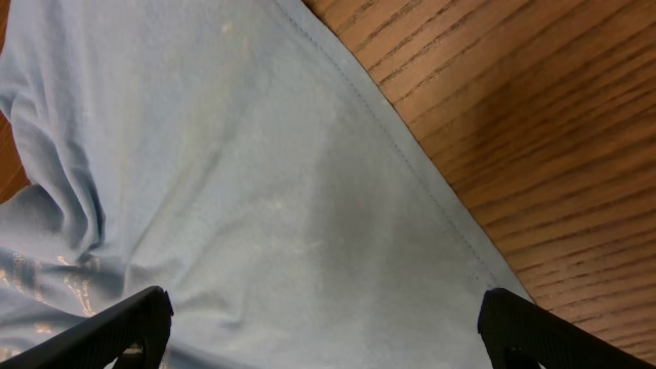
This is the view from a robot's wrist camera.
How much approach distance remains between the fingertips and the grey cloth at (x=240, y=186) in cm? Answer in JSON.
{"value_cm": 10.4}
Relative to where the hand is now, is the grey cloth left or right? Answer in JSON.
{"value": "left"}
